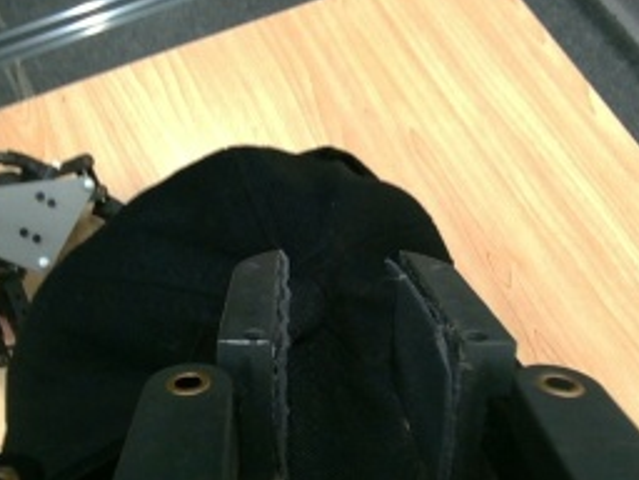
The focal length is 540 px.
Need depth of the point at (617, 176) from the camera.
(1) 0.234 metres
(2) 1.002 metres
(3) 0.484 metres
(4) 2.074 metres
(3) 0.484 metres
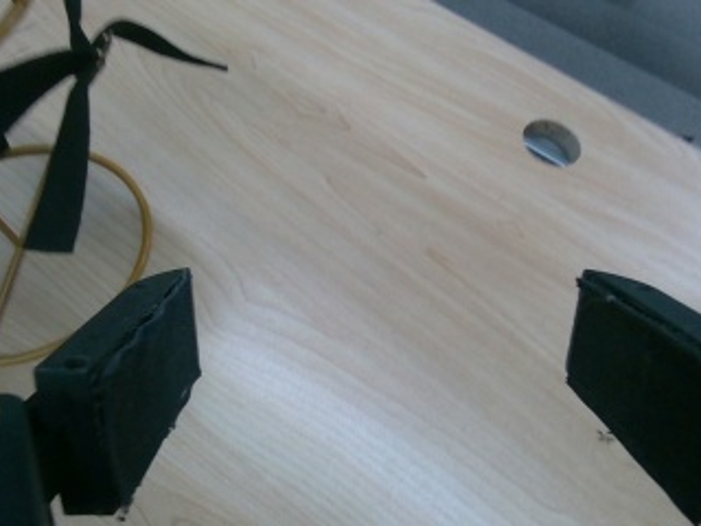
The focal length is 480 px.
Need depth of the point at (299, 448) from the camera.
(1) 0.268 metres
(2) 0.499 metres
(1) 0.268 metres
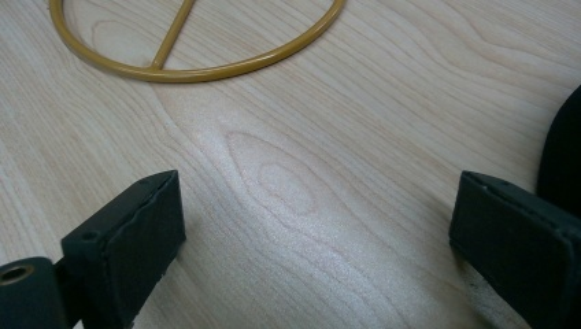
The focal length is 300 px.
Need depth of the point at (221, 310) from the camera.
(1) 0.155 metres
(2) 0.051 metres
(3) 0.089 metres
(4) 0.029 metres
(3) 0.089 metres
